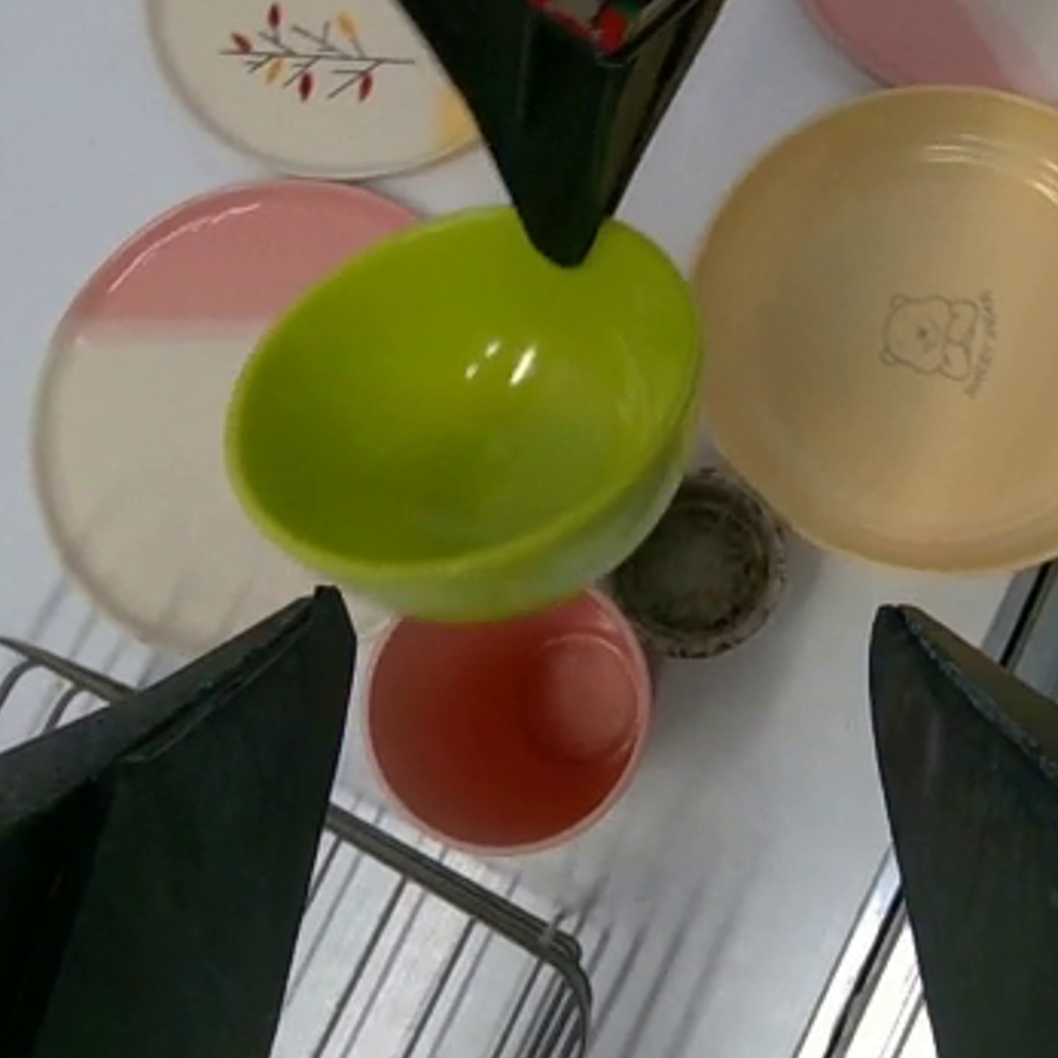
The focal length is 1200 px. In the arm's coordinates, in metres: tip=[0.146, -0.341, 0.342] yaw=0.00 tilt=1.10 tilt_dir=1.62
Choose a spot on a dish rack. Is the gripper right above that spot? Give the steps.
Dish rack: at (431, 1038)
Spot straight below the gripper: (713, 712)
Offset right in the image ≈ -0.108 m
Offset up in the image ≈ -0.125 m
Image right, in the arm's axes = (cos(yaw), sin(yaw)) = (cos(0.00), sin(0.00)) = (1.000, 0.000)
Image up, in the arm's axes = (-sin(yaw), cos(yaw)) = (0.000, 1.000)
Move = offset right × image right + offset up × image up = -0.108 × (1.000, 0.000) + (-0.125) × (0.000, 1.000) = (-0.108, -0.125) m
Target = tip + move = (0.146, -0.341) + (-0.108, -0.125) = (0.038, -0.466) m
Length of the move = √((-0.108)² + (-0.125)²) = 0.165 m
Lined up (within 0.02 m)? 0.165 ≥ 0.02, so no
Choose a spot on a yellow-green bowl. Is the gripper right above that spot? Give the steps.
Yellow-green bowl: at (458, 431)
Spot straight below the gripper: (713, 712)
Offset right in the image ≈ -0.061 m
Offset up in the image ≈ 0.067 m
Image right, in the arm's axes = (cos(yaw), sin(yaw)) = (cos(0.00), sin(0.00)) = (1.000, 0.000)
Image up, in the arm's axes = (-sin(yaw), cos(yaw)) = (0.000, 1.000)
Move = offset right × image right + offset up × image up = -0.061 × (1.000, 0.000) + 0.067 × (0.000, 1.000) = (-0.061, 0.067) m
Target = tip + move = (0.146, -0.341) + (-0.061, 0.067) = (0.085, -0.274) m
Length of the move = √((-0.061)² + 0.067²) = 0.091 m
Lined up (within 0.02 m)? 0.091 ≥ 0.02, so no
